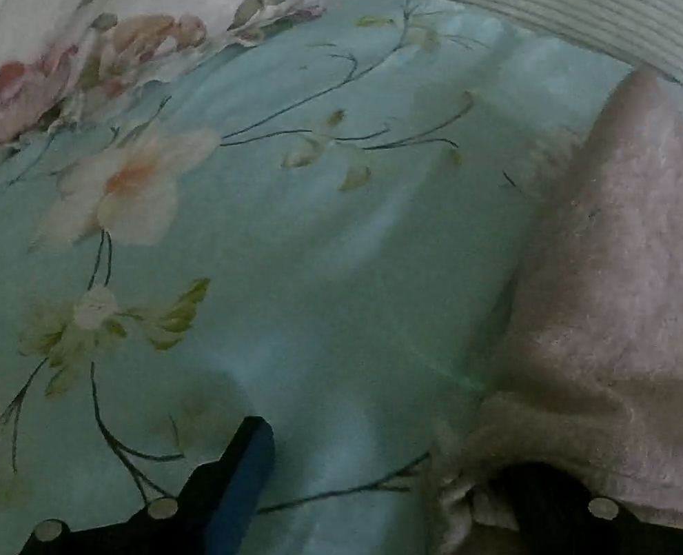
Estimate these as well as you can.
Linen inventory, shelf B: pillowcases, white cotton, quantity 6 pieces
<question>Estimate the camera's range to the pale blue floral bedsheet at (269,278). (in mm) No need to be exact. Answer in JSON.</question>
<answer>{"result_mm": 154}</answer>
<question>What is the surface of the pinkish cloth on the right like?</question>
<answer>It looks soft and fuzzy.</answer>
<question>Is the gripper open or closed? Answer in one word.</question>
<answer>Open</answer>
<question>which one closer to camera, the point at (110,498) or the point at (400,311)? Answer in JSON.</question>
<answer>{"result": "point at (110,498)"}</answer>
<question>What distance separates the point at (471,107) from the camera? (in mm) No need to be exact. Answer in JSON.</question>
<answer>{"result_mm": 217}</answer>
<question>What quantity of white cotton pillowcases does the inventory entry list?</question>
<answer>6 pieces</answer>
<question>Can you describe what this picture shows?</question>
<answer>Two dark gripper fingers reach over a pale blue fabric with a floral print, with a fuzzy pinkish cloth on the right and other patterned fabrics along the top.</answer>
